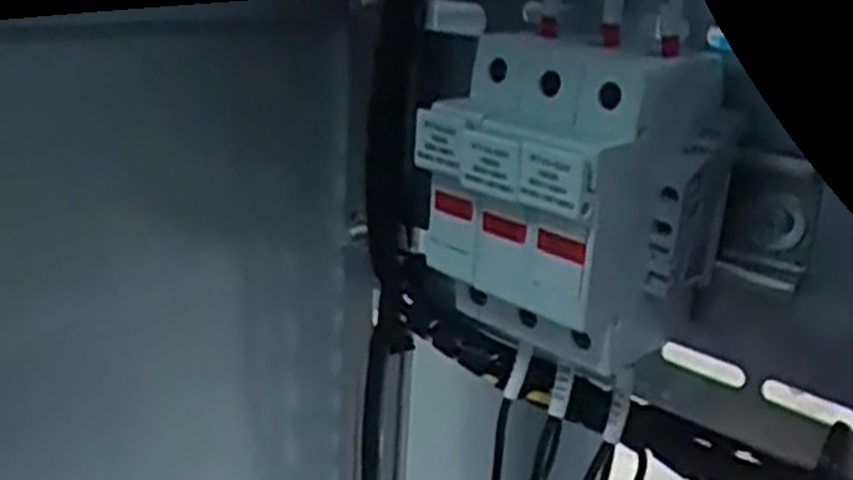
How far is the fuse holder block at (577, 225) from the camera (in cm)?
23.6
